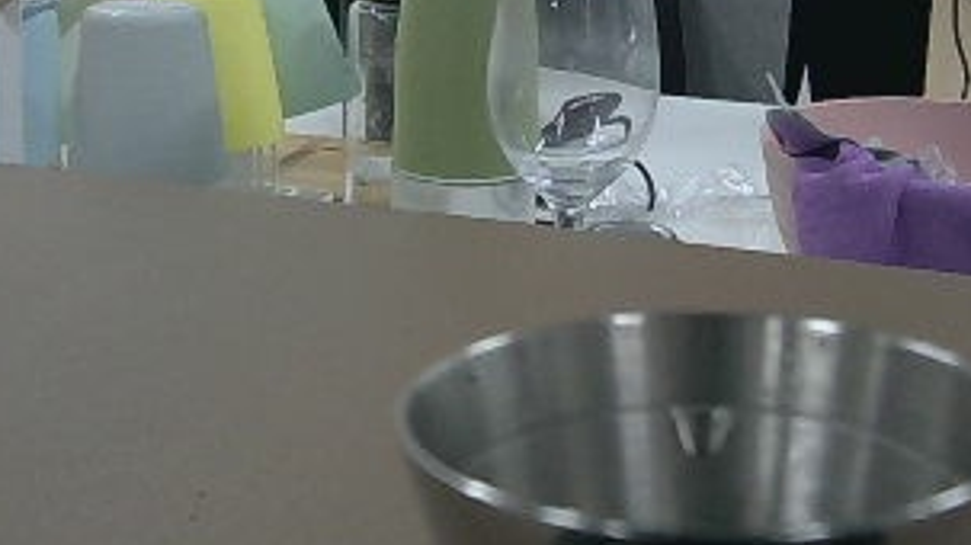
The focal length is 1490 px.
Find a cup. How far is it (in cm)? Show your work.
Location: (149, 123)
Endpoints: (78, 83), (215, 96)
Span in pixels = sqrt((215 - 78)^2 + (96 - 83)^2) = 138 px
Physical span ≈ 6.2 cm
Distance from the camera = focal length * physical span / span in pixels = 1490 * 6.2 / 138 = 66.9 cm
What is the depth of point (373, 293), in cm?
50.5
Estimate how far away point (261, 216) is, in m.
0.58
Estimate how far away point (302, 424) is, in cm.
40.8
